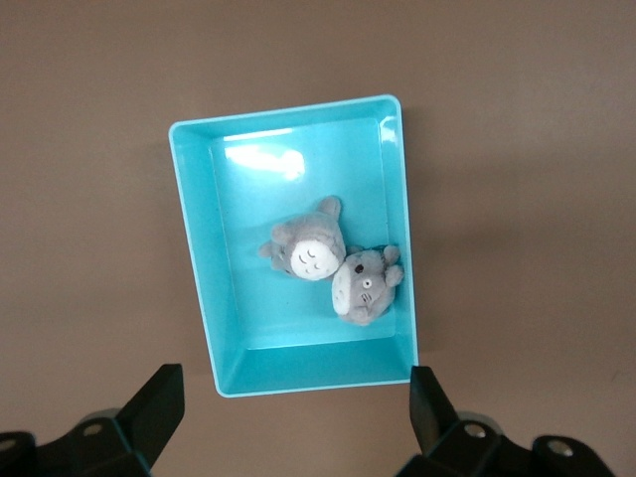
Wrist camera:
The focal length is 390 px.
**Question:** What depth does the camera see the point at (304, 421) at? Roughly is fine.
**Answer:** 58 cm

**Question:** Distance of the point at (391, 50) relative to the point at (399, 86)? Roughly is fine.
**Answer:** 4 cm

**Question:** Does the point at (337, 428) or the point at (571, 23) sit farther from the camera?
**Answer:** The point at (337, 428)

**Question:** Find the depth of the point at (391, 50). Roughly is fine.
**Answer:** 47 cm

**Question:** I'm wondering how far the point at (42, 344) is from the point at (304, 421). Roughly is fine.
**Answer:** 40 cm

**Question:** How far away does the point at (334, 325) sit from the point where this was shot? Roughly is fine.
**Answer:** 55 cm

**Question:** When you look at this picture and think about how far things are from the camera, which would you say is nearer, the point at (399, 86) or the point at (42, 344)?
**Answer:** The point at (399, 86)

